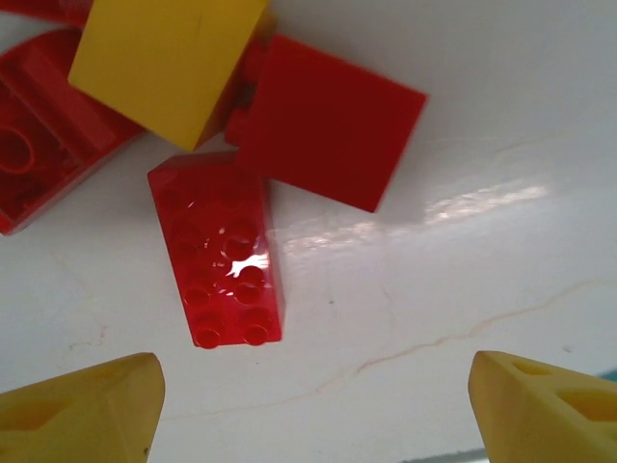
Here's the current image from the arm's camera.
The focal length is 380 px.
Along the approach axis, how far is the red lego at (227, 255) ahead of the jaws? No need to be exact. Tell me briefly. Roughly 3 cm.
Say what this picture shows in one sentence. Several red toy building bricks and a yellow one lie on a shiny white surface, with two yellow gripper fingers at the lower edges of the view.
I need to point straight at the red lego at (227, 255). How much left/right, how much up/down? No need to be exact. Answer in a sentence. Correction is 3 cm to the left and 2 cm up.
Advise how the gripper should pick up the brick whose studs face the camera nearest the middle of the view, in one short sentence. Close the fingers on its two long sides, keeping clear of the neighbouring bricks.
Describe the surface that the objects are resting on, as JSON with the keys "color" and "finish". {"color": "white", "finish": "glossy"}
